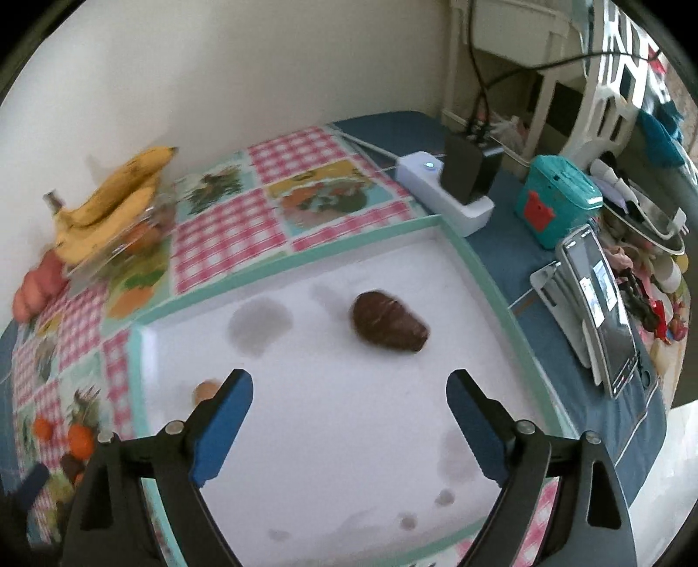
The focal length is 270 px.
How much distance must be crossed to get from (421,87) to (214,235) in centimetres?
44.7

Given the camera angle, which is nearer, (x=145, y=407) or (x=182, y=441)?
(x=182, y=441)

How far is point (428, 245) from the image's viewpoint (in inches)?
9.00

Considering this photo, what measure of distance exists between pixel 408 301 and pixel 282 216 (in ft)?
0.493

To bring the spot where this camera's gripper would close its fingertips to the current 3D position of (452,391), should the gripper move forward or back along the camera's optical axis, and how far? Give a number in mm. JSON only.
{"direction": "back", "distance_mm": 30}

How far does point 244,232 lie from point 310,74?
0.927ft

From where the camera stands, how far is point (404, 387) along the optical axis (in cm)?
17.6

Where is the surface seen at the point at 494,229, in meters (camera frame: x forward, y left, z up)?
(0.249, -0.158, 0.075)

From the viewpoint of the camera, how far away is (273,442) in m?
0.161

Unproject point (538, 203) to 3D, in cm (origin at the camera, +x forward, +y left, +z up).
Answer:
(21.8, -20.2, 10.2)

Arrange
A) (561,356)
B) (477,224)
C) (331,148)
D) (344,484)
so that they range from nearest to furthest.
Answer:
(344,484) < (561,356) < (477,224) < (331,148)

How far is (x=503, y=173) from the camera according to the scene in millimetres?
304

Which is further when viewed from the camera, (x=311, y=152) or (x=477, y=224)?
(x=311, y=152)

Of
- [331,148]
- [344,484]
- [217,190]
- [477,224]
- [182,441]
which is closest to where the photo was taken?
[182,441]

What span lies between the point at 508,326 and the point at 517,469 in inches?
5.70

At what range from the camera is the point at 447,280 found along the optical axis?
0.704 ft

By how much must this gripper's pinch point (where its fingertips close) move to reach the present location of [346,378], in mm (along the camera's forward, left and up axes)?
(52, 2, -18)

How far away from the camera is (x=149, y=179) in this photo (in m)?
0.236

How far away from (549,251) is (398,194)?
0.183 meters

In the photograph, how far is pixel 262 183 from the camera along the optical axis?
0.302 metres

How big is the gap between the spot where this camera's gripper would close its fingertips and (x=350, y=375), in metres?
0.056

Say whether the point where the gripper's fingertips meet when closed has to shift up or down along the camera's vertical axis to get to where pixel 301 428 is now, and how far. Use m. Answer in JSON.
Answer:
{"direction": "down", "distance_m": 0.052}

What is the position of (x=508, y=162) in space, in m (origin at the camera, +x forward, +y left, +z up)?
(0.319, -0.247, 0.211)

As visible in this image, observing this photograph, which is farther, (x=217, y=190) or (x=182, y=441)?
(x=217, y=190)

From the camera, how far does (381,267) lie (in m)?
0.222

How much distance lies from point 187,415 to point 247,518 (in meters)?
0.092

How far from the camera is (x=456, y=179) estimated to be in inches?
8.52
